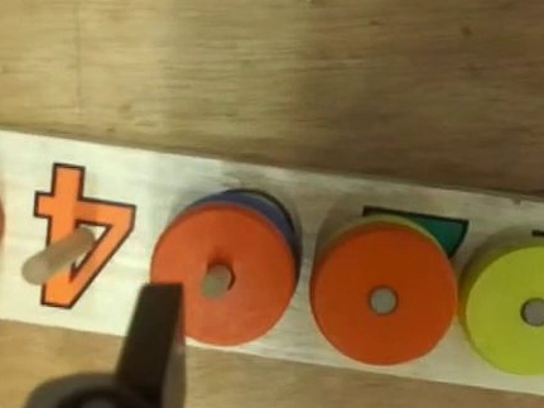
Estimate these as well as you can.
I need to know: is the spot at (67,407) nearer the camera than the spot at (521,198) is? yes
how far away is the spot at (533,215) from the camera in this shot
I need it in centimeters. Answer in a sentence. The depth at the spot at (533,215) is 24.9cm.
I'm wondering how far the spot at (533,215) is from the spot at (65,169). I need it in centimeters. Answer in a sentence. The spot at (65,169) and the spot at (533,215) sit about 12.7cm from each other.
